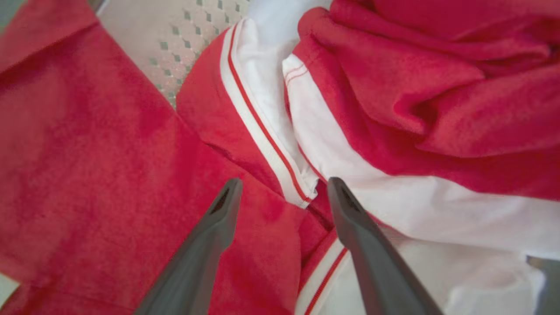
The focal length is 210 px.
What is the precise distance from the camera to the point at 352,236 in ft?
0.247

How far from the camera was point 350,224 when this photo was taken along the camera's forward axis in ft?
0.251

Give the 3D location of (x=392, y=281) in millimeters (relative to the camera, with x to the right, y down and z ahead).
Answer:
(30, 31, 57)

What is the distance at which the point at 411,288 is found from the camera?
0.175ft

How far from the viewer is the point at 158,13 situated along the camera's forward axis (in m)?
0.130

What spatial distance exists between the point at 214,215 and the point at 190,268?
0.073 ft

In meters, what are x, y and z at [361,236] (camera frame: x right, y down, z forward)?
(0.027, 0.023, 0.071)

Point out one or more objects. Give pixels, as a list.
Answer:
- clothing (100, 145)

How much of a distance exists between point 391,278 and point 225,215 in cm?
5.9

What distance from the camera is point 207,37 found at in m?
0.173

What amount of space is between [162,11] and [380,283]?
18.3cm

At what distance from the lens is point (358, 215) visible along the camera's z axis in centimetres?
7.8

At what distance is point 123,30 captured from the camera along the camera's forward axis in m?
0.120

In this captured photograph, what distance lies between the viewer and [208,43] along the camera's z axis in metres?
0.177

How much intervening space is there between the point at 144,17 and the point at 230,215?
134mm
